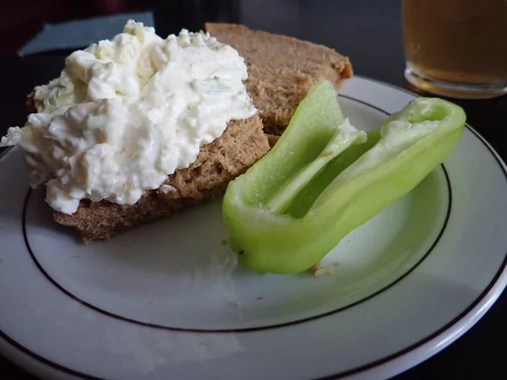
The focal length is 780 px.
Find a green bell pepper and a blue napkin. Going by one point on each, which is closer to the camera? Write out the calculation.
Green bell pepper: at (332, 178), depth ≈ 29.4 cm
Blue napkin: at (82, 32), depth ≈ 46.5 cm
Depths: 29.4 < 46.5
Closer: green bell pepper
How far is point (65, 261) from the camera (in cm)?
28.4
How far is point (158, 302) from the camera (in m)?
0.267
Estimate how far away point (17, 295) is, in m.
0.264
